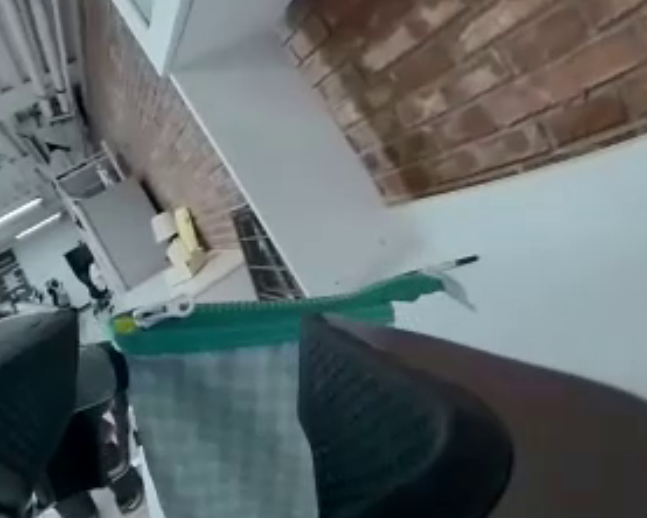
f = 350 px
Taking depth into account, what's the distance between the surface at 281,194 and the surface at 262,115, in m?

Around 0.147 metres.

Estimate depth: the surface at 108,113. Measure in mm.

It's 2229 millimetres away.

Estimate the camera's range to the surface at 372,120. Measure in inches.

Depth: 27.7 inches.

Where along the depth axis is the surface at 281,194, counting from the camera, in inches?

24.0 inches from the camera.

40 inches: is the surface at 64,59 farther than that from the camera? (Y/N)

Y

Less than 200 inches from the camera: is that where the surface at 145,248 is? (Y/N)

Y

